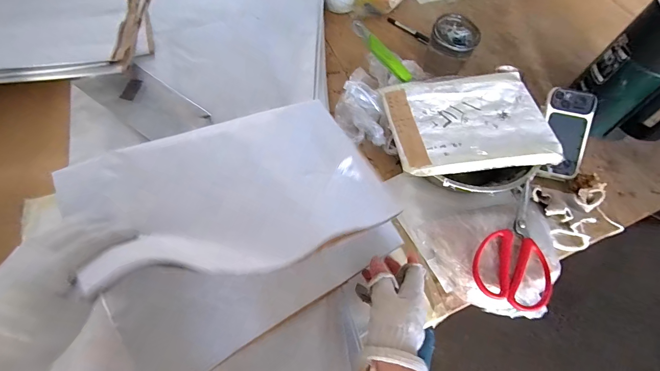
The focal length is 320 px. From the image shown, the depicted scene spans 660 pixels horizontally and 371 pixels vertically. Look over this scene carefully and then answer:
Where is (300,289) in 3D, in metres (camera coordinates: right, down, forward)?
(-0.038, 0.133, 0.406)

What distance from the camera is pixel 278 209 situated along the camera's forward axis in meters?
0.39

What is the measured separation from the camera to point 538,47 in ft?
2.28

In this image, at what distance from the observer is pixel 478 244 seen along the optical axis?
0.42 meters

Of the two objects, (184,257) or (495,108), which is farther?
(495,108)

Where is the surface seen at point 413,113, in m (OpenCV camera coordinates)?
(0.131, -0.113, 0.500)

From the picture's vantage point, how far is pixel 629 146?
1.870ft

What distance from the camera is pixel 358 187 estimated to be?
1.371 feet

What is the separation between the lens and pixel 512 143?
0.47 meters

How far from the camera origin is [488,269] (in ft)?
1.35

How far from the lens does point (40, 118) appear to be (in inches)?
21.39

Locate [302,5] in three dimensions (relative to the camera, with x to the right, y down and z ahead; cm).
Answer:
(-5.9, -38.0, 67.2)

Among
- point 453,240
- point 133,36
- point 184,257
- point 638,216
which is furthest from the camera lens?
point 133,36

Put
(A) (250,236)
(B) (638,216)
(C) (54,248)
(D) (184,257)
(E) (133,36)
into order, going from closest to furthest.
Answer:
(C) (54,248) < (D) (184,257) < (A) (250,236) < (B) (638,216) < (E) (133,36)

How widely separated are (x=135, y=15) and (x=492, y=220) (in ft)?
2.46

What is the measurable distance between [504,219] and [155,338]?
1.505 feet

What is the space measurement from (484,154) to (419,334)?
10.49 inches

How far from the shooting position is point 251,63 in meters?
0.60

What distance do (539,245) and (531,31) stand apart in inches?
21.23

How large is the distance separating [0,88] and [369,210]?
0.62 m

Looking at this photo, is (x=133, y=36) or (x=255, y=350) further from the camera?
(x=133, y=36)

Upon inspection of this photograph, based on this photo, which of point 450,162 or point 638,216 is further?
point 638,216

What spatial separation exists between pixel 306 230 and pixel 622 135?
0.59 metres
